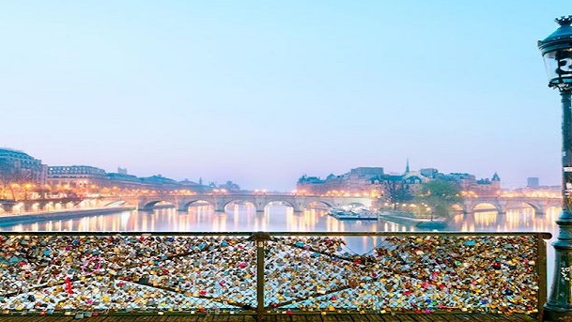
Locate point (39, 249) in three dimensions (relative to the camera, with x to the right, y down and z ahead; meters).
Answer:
(-2.70, 0.97, 5.67)

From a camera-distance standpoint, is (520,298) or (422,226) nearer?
(520,298)

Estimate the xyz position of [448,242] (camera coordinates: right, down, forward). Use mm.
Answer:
(1805, 909, 5556)

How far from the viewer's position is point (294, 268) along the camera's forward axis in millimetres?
5554

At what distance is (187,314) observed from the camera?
541 centimetres

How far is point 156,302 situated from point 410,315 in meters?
2.74

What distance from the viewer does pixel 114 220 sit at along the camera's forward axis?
2943 inches

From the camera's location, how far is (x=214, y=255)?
221 inches

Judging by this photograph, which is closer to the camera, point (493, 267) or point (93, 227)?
point (493, 267)

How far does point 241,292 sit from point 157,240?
1110 mm

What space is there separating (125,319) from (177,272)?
2.30ft

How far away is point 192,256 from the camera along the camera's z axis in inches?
221

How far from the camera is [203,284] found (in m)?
5.53

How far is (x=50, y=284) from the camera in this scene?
219 inches

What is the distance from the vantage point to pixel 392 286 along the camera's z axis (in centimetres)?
550

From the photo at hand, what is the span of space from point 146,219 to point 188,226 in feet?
54.7

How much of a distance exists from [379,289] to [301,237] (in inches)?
40.5

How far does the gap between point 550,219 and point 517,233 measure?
79.7 m

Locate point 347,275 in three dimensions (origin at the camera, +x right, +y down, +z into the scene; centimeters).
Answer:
(68, 126, 555)

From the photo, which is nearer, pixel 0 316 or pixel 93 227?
pixel 0 316

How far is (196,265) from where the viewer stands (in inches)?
220
